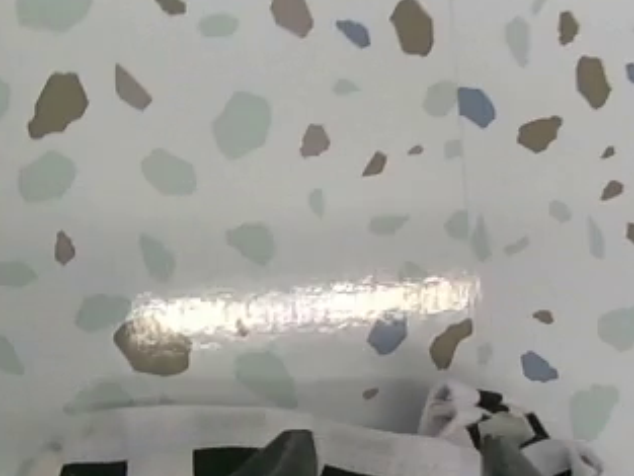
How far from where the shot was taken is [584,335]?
0.884 feet

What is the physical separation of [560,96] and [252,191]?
116mm

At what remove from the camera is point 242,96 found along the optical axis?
0.805 ft

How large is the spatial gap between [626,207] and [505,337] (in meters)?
0.070

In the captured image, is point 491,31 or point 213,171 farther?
point 491,31

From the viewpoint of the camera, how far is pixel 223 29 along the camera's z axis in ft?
0.808

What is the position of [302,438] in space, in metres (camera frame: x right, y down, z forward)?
(-0.002, 0.035, 0.137)

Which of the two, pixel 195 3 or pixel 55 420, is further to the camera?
pixel 195 3

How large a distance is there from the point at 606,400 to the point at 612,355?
0.054ft

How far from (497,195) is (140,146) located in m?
0.114

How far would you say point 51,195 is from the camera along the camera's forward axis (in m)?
0.229

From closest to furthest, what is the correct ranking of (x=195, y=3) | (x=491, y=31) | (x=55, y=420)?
(x=55, y=420)
(x=195, y=3)
(x=491, y=31)

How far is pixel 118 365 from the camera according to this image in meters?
0.228

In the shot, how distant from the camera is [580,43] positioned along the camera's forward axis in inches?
11.04

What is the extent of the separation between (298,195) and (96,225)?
0.058m

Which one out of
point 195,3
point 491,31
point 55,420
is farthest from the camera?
point 491,31

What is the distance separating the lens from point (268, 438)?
0.775ft

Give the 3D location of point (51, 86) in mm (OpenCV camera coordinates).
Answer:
(-71, -40, 232)

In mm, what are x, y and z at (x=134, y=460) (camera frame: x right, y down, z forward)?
(-50, 63, 226)

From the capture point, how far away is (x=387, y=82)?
259mm

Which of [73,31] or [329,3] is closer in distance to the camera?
[73,31]

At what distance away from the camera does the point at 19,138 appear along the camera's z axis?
22.8cm

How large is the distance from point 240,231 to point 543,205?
106 millimetres
